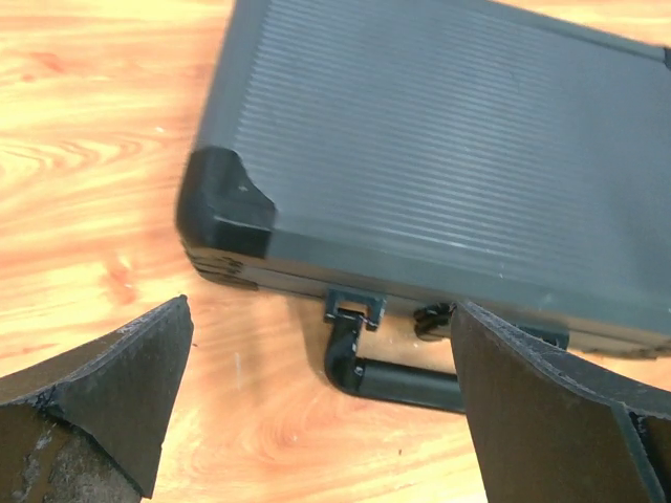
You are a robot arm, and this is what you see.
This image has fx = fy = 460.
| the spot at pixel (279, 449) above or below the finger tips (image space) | Below. |
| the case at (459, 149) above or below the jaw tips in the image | Above. |
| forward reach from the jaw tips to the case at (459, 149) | 126 millimeters. |
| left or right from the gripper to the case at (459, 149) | Right. |
